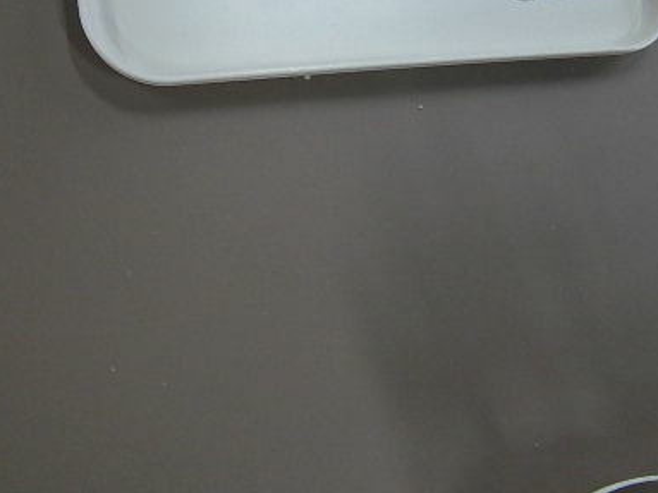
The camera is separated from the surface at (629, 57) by 16.9 in.
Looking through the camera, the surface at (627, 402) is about 15.6 in away.
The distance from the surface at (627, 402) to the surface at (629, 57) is 7.1 in.
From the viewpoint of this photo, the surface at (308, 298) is 14.0 in away.
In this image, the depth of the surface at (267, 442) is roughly 13.4 in.
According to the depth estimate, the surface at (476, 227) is 15.2 in from the camera.
